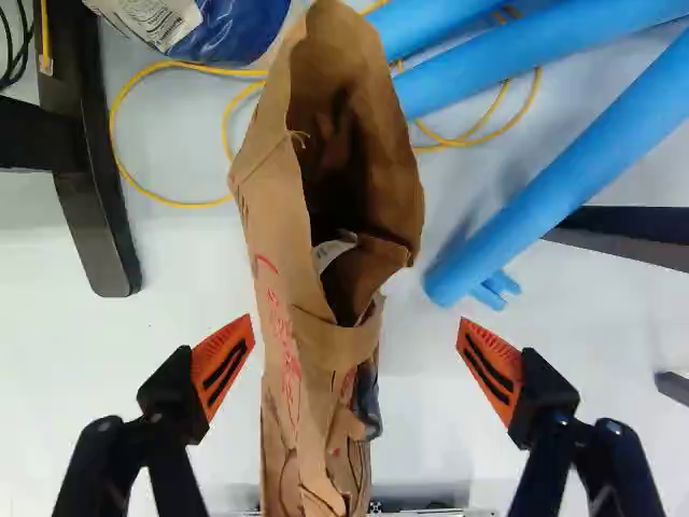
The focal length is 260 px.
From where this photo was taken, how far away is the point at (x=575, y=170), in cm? 26.7cm
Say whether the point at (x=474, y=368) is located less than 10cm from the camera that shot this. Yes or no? no
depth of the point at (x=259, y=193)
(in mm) 141mm
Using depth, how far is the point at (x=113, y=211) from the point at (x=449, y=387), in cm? 62.2cm
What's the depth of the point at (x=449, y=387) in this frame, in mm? 476mm
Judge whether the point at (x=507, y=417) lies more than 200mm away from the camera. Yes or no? no
